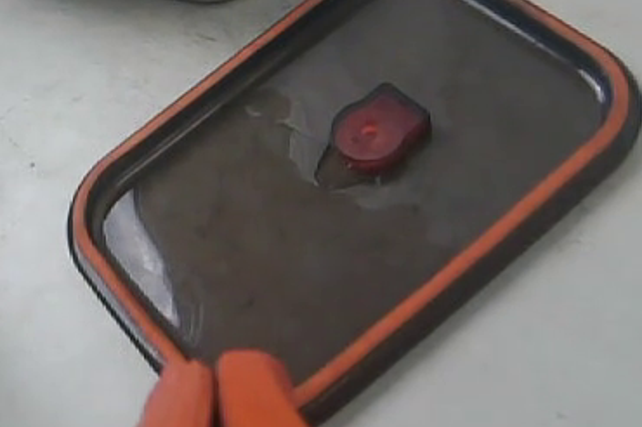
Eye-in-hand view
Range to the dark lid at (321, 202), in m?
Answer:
0.355m
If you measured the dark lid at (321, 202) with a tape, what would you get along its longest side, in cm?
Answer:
21.6cm
